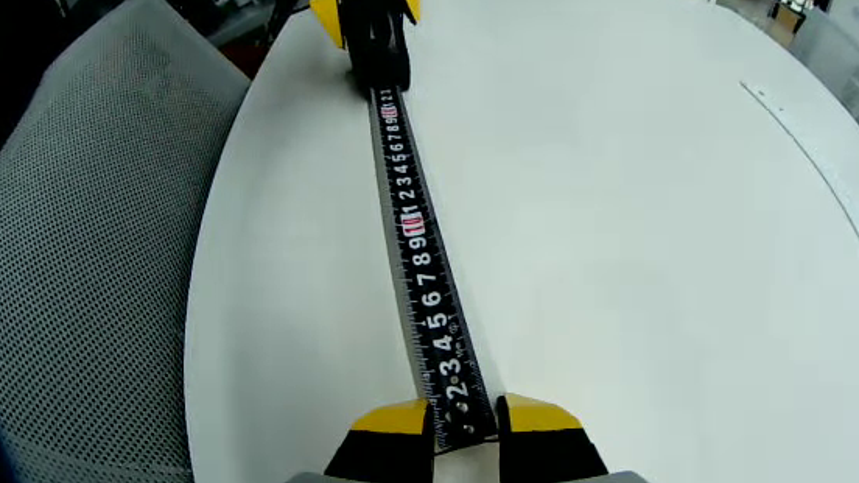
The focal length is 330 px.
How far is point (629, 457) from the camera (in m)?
0.11
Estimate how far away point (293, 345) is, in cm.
14.4
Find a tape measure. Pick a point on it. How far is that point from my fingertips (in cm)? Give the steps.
Where the fingertips would meet: at (467, 396), depth ≈ 12.5 cm
Tape measure: at (436, 332), depth ≈ 13.1 cm
Ahead = object depth - fingertip depth = 13.1 - 12.5 = 0.6 cm
Right of the fingertips ≈ -1.3 cm
Down from the fingertips ≈ -2.6 cm
Distance = sqrt(ahead^2 + right^2 + down^2) = sqrt(0.6^2 + (-1.3)^2 + (-2.6)^2) = 3.0 cm
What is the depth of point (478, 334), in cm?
14.4
